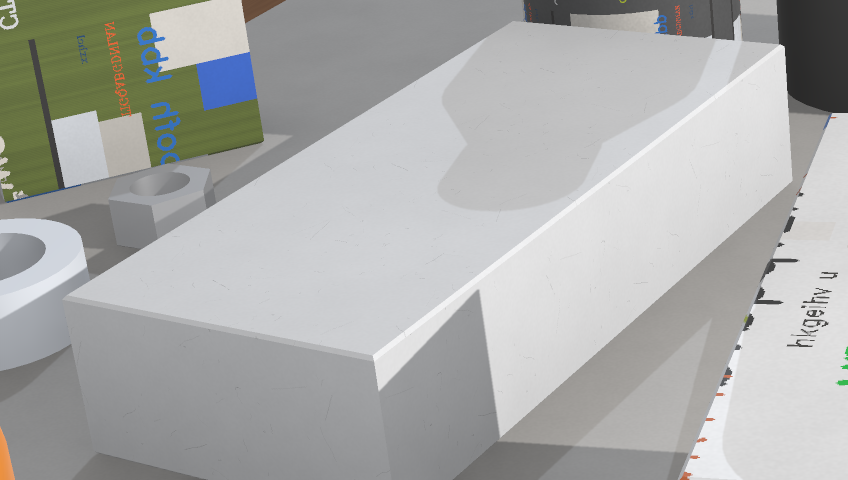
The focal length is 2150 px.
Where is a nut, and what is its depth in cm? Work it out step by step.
Location: (158, 202)
Opposite edges: (112, 218), (213, 188)
Apparent size = sqrt((213 - 112)**2 + (218 - 188)**2) = 105 px
Real size ~ 2.8 cm
Depth = focal length * real size / apparent size = 2150 * 2.8 / 105 = 57.3 cm
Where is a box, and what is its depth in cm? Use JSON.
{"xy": [432, 259], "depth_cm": 44.8}
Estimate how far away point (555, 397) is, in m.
0.467
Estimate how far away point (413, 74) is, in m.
0.674
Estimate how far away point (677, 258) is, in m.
0.509
